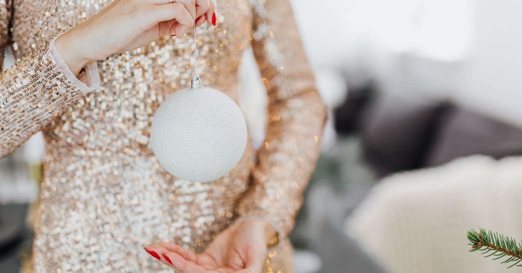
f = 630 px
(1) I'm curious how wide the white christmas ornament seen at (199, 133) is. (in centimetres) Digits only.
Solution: 10.5
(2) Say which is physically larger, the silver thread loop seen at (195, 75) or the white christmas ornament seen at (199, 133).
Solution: white christmas ornament
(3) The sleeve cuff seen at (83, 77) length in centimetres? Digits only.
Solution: 7.3
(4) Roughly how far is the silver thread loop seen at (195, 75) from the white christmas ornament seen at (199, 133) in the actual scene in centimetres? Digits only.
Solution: 7.6
